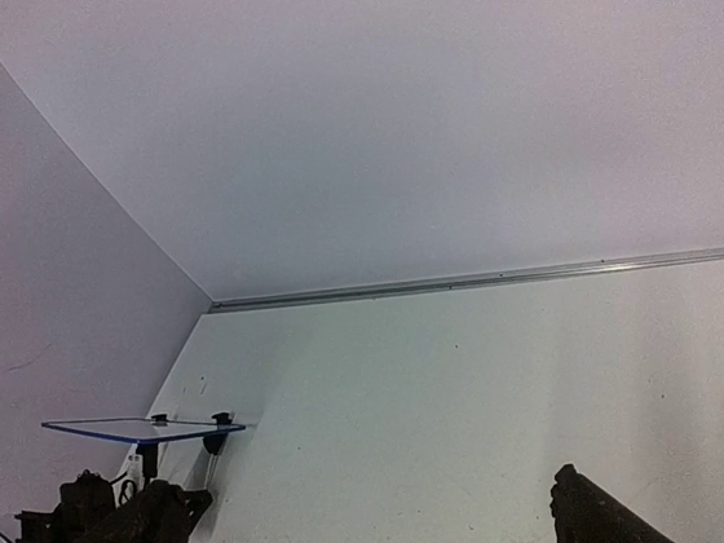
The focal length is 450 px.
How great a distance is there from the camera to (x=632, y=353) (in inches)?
17.02

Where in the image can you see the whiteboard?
[142, 428]

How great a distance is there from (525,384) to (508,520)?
16.0cm

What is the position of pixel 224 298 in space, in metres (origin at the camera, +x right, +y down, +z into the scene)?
(-0.319, 0.060, 0.999)

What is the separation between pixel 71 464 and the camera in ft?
2.232

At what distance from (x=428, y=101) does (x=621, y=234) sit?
302 millimetres

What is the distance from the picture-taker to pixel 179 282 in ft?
3.143

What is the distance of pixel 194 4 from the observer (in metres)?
0.454

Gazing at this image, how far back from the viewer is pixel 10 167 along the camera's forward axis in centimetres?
64.6

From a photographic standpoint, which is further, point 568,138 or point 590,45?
point 568,138

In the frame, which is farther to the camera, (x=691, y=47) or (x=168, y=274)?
(x=168, y=274)

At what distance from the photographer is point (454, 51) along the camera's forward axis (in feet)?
1.375

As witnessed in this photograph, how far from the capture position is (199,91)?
0.560 metres

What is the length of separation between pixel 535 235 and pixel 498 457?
0.964ft

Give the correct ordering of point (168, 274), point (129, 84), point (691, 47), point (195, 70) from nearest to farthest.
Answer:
point (691, 47) → point (195, 70) → point (129, 84) → point (168, 274)

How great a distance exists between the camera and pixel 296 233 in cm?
73.3

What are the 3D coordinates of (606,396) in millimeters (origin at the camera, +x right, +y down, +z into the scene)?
(265, 133, 418)

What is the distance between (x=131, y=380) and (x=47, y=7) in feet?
2.378
